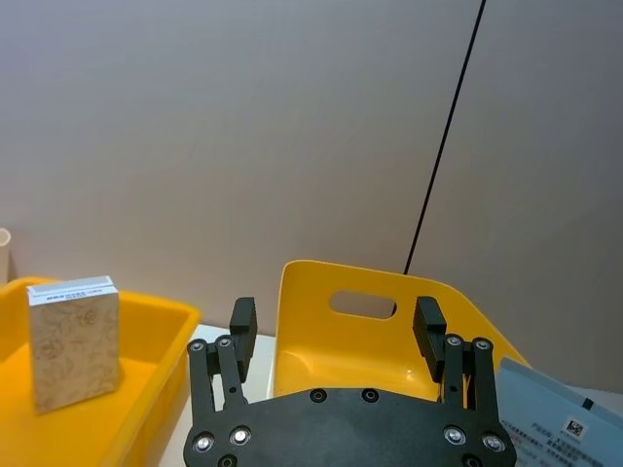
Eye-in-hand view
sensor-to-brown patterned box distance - 0.305 metres
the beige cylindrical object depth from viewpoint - 0.425 metres
